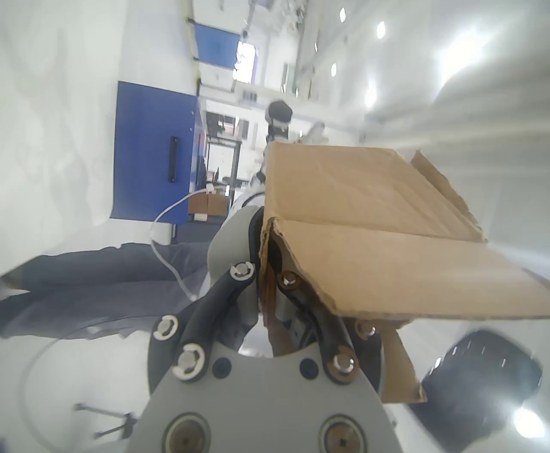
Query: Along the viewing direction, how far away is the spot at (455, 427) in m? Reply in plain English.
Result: Looks like 0.31m.
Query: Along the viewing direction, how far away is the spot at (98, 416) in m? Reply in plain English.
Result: Looks like 1.73m.
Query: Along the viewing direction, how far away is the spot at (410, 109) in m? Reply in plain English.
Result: Looks like 4.55m.
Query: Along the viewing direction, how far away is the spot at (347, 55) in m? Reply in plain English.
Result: Looks like 5.37m.
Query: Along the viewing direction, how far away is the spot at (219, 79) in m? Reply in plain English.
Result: Looks like 5.90m.
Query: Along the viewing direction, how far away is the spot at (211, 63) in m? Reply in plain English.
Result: Looks like 5.14m.
